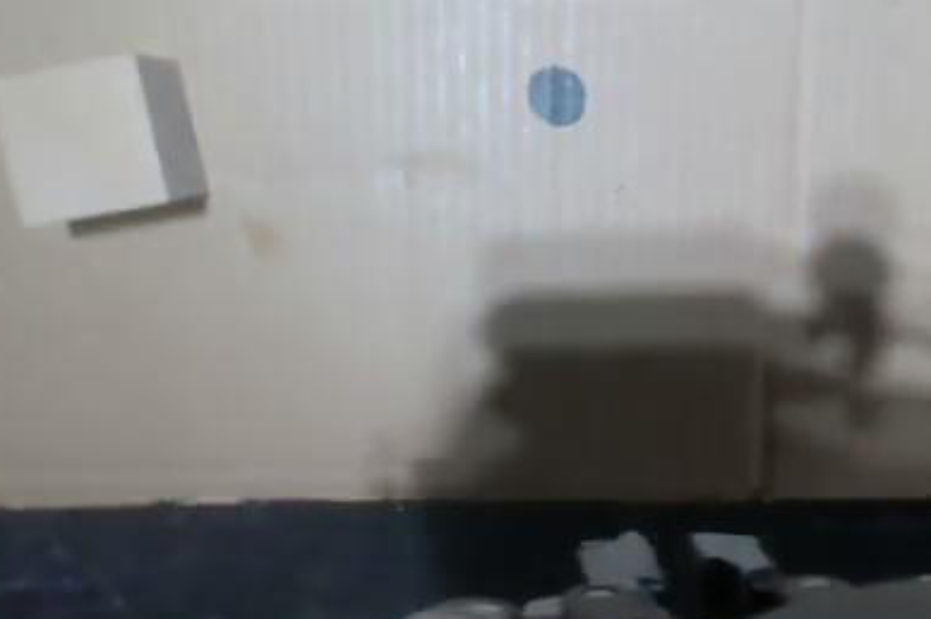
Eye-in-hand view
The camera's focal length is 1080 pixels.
Is the width of the block near (x=94, y=118) over 3 centimetres?
yes

To get the block near (x=94, y=118) over to the cardboard near (x=771, y=262), would it have to go right or left in the image?
right

With the cardboard near (x=771, y=262) as the fixed target, is the block near (x=94, y=118) moved down or up in the image?
down

